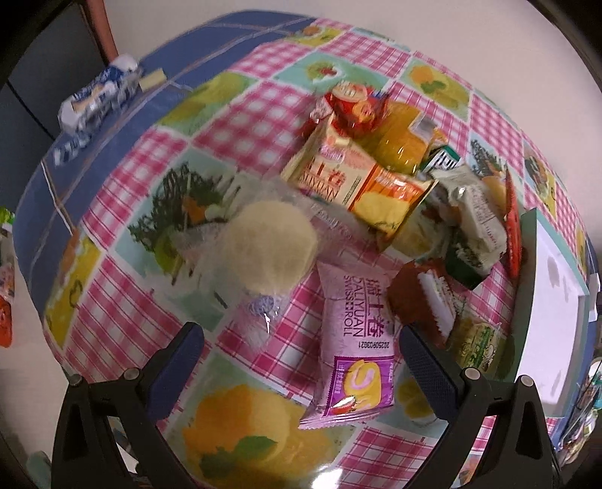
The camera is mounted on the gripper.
- Find out if the spot at pixel (424, 137) is farther than 0.3 m from the camera
- No.
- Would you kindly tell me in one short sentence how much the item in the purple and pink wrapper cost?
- I'm sorry, but I can't tell its price from the photo.
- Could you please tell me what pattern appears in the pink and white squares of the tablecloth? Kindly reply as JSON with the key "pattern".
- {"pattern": "gingham check"}
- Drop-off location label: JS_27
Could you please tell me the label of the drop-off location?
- It is JS_27
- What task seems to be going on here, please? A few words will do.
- Picking up packaged snacks
